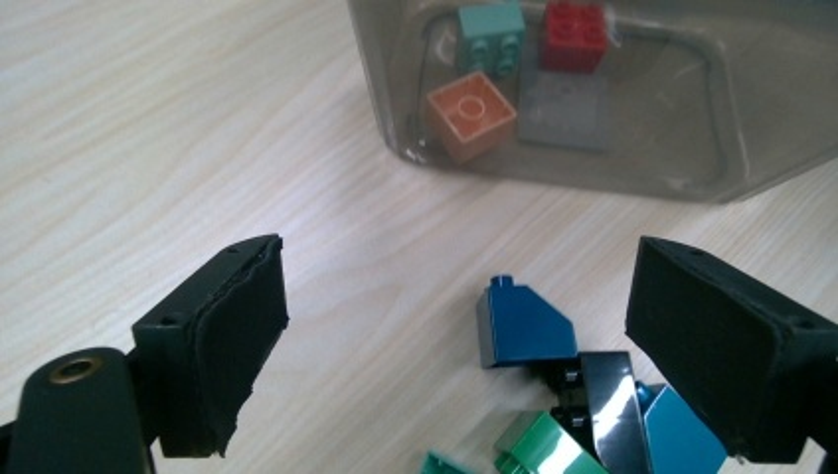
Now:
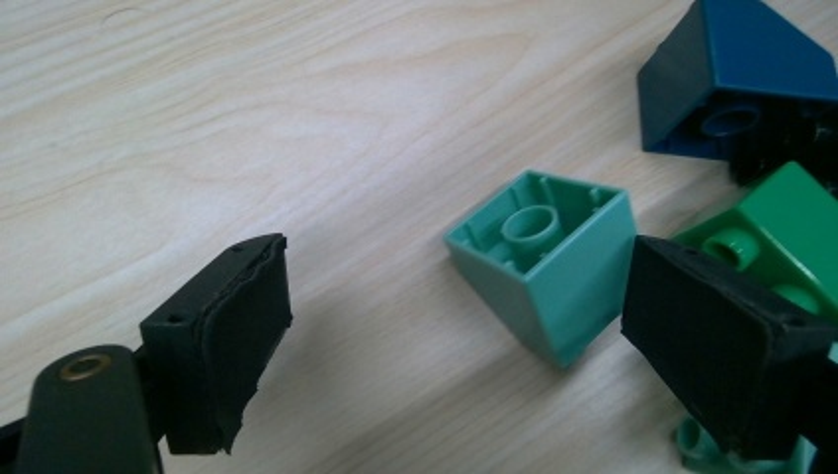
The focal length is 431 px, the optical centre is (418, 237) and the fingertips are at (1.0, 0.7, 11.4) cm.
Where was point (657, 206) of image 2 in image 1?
[493, 411]
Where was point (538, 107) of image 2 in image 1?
[407, 345]
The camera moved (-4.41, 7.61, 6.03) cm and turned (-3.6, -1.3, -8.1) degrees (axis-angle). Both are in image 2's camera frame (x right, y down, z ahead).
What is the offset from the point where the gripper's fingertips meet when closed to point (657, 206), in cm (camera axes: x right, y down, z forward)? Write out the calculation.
Match in image 1: (493, 411)
Lens distortion: small
With the camera's turn undone = (493, 411) rotated by (3.6, 1.3, 8.1) degrees = (478, 390)
Disparity in y = 390 - 206 = 184 px
Pixels from centre = 390 - 237 = 153 px
Depth = (focal length · move down - pixels from centre · move ahead) / disparity = (431 · 7.61 - 153 · 6.03) / 184 = (3279.91 - 922.59) / 184 = 2357.32 / 184 = 12.8 cm
Right of the camera = (x - centre x) · depth / focal length = (657 - 418) · 12.8 / 431 = 7.1 cm
Down from the camera = (y - centre y) · depth / focal length = (206 - 237) · 12.8 / 431 = -0.9 cm
From the fingertips = (right, down, depth) - fingertips = (7.1, -0.9, 12.8) - (1.0, 0.7, 11.4) = (6.1, -1.6, 1.4) cm
Between the fingers? no
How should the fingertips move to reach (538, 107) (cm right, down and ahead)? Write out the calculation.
Match in image 1: (407, 345)
Lens distortion: small
With the camera's turn undone = (407, 345) rotated by (3.6, 1.3, 8.1) degrees = (404, 315)
Disparity in y = 315 - 107 = 208 px
Pixels from centre = 315 - 237 = 78 px
Depth = (focal length · move down - pixels from centre · move ahead) / disparity = (431 · 7.61 - 78 · 6.03) / 208 = (3279.91 - 470.34) / 208 = 2809.57 / 208 = 13.5 cm
Right of the camera = (x - centre x) · depth / focal length = (538 - 418) · 13.5 / 431 = 3.8 cm
Down from the camera = (y - centre y) · depth / focal length = (107 - 237) · 13.5 / 431 = -4.1 cm
From the fingertips = (right, down, depth) - fingertips = (3.8, -4.1, 13.5) - (1.0, 0.7, 11.4) = (2.8, -4.8, 2.1) cm
Between the fingers? no
